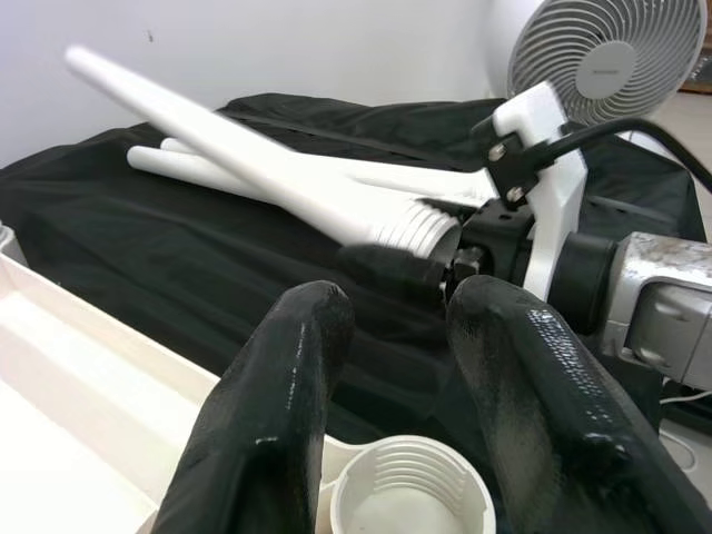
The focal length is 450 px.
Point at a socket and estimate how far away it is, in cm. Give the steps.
Pixel: (412, 517)
Endpoints: (333, 484), (484, 484)
Apparent size = 484 - 333 = 151 px
Real size ≈ 5.9 cm
Depth = focal length * real size / apparent size = 450 * 5.9 / 151 = 17.6 cm
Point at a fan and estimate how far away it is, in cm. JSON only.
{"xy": [606, 57], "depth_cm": 52.3}
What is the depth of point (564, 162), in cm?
18.6
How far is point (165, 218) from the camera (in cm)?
38.8
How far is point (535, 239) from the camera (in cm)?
19.5
